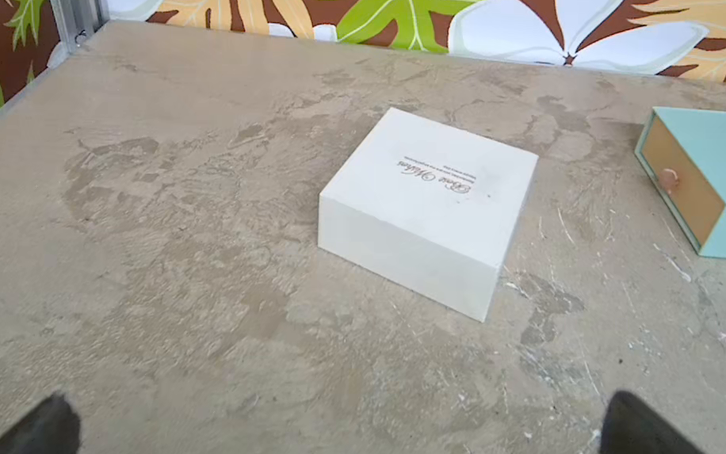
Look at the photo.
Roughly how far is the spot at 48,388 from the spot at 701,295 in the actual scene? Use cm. 31.1
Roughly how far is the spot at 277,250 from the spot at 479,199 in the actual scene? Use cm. 10.8
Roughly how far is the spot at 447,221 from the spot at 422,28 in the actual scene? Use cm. 29.1
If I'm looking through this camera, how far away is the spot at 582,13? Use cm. 47.3
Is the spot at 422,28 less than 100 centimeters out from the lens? yep
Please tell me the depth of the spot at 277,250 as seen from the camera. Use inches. 11.4
